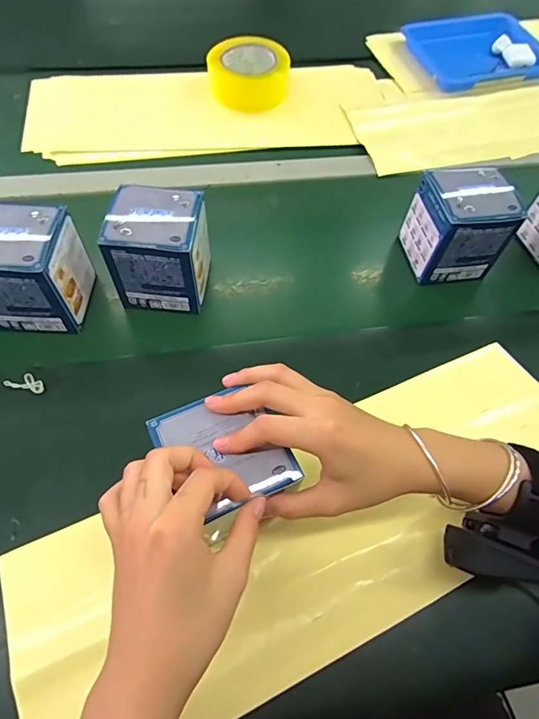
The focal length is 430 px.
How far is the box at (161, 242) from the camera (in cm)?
42.4
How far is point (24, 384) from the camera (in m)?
0.387
